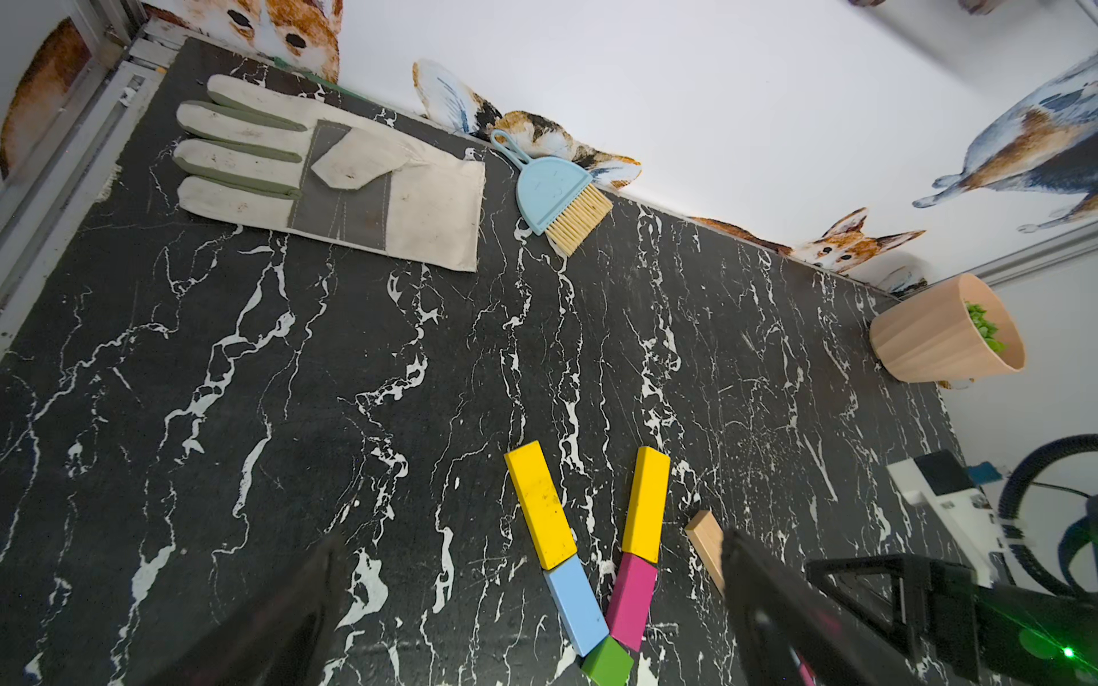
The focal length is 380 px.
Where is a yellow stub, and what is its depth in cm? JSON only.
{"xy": [528, 467], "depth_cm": 31.9}
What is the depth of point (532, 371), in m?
0.365
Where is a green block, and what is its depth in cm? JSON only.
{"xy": [608, 663], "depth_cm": 29.0}
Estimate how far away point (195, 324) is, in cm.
27.7
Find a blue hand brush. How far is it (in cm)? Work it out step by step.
Position in the image: (562, 206)
Opposite edges: (493, 145), (592, 229)
Size in pixels = sqrt((592 - 493)^2 + (229 - 145)^2) = 130 px
Physical size ≈ 14.5 cm
Depth = focal length * physical size / size in pixels = 380 * 14.5 / 130 = 42.4 cm
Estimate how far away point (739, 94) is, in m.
0.409
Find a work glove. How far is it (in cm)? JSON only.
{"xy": [291, 165], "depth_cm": 33.5}
